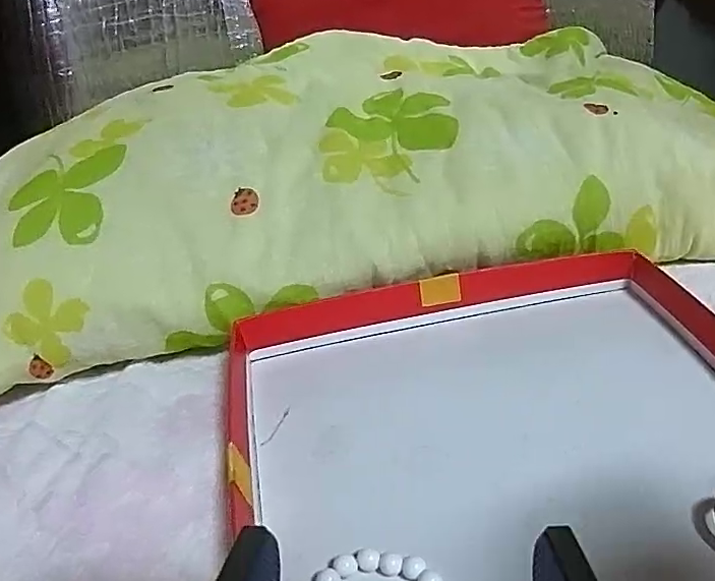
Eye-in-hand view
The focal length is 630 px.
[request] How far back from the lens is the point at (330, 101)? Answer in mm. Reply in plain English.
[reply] The point at (330, 101) sits 467mm from the camera.
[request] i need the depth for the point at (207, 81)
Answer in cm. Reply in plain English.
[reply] In camera coordinates, the point at (207, 81) has a depth of 51.7cm.
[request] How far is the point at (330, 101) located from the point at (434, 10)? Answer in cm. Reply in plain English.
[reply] The direct distance between the point at (330, 101) and the point at (434, 10) works out to 46.0cm.
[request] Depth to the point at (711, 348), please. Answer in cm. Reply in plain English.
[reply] The point at (711, 348) lies at roughly 31.7cm from the camera.
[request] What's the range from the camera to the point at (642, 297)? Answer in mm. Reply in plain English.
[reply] From the lens, the point at (642, 297) is about 385mm away.
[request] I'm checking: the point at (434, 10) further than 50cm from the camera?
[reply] yep
